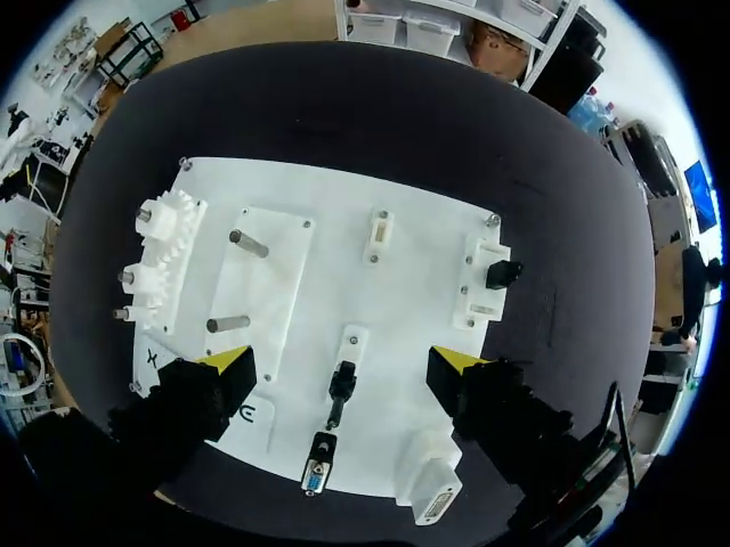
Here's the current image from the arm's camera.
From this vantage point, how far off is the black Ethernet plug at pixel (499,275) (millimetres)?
121 mm

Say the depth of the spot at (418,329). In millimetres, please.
155 mm

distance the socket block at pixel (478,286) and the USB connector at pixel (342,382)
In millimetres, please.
100 mm

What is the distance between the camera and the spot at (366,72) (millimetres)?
201 mm

